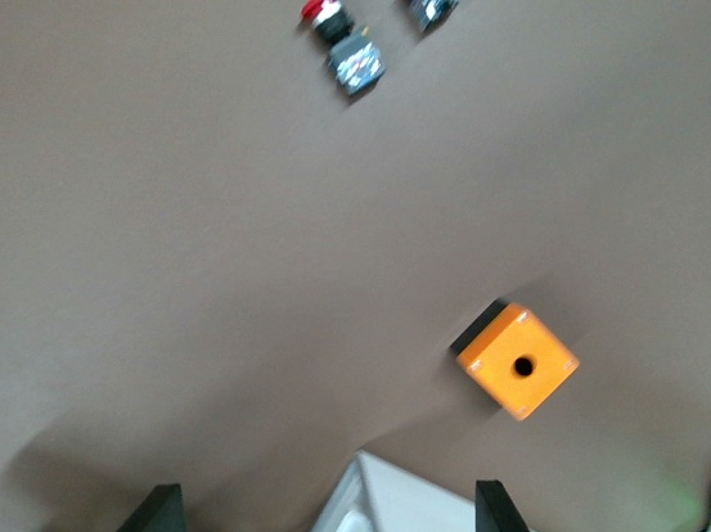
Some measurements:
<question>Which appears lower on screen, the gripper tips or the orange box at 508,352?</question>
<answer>the gripper tips</answer>
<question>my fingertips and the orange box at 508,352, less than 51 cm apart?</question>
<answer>yep</answer>
